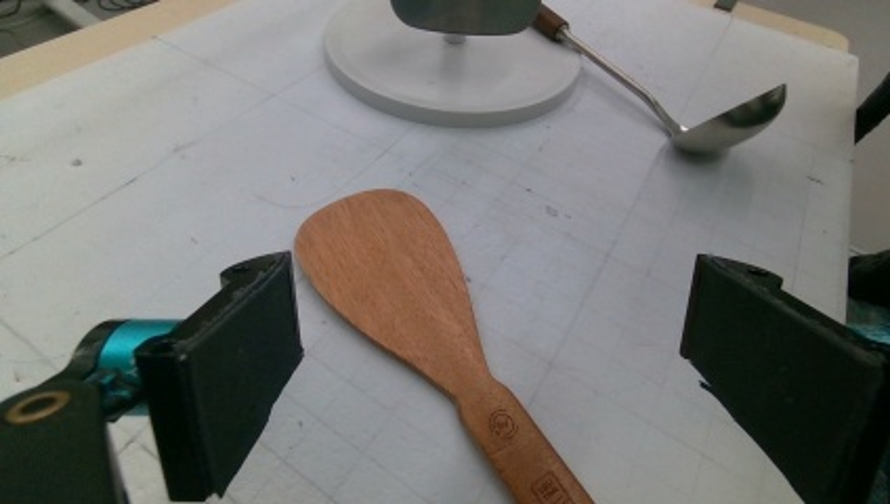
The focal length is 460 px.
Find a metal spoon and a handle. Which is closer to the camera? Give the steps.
Metal spoon: pixel (744, 120), depth ~ 28.0 cm
Handle: pixel (538, 477), depth ~ 17.3 cm
Depths: 17.3 < 28.0
Closer to the camera: handle
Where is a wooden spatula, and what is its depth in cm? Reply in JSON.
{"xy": [374, 253], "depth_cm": 23.5}
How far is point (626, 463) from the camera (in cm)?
18.7
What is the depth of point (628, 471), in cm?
18.5
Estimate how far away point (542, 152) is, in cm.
30.8
